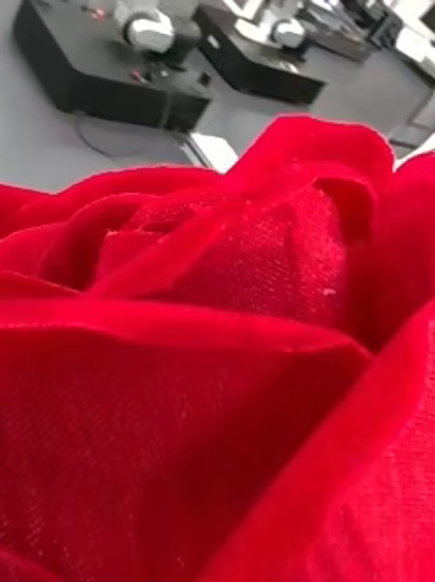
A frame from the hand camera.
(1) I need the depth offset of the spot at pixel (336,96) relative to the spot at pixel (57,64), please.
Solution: 1.83 metres
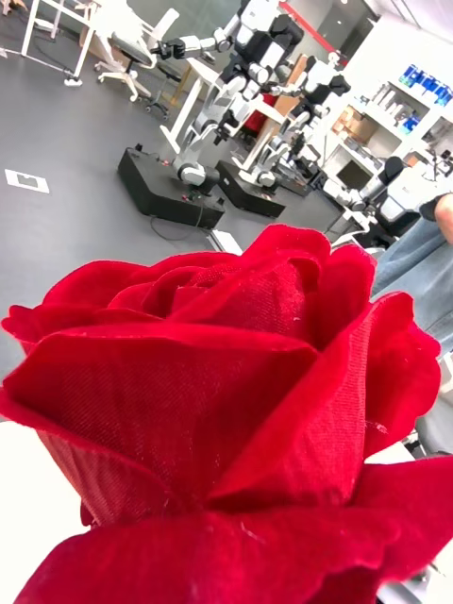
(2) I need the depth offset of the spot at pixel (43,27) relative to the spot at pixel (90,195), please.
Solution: 1.82 metres
